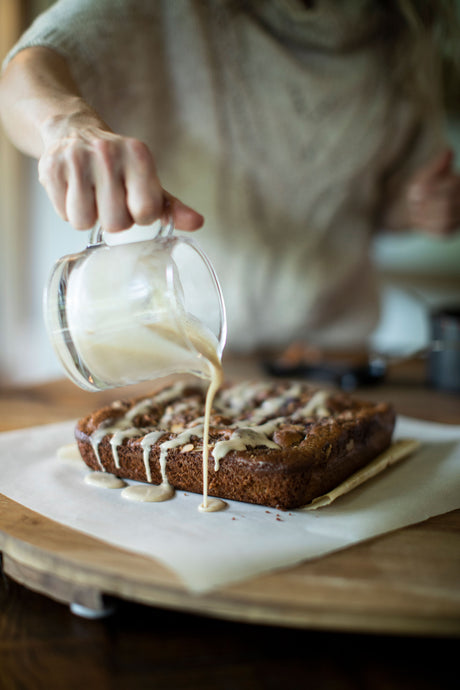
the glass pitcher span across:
5 inches
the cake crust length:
9 inches
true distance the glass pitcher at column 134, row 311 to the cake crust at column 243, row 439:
5 inches
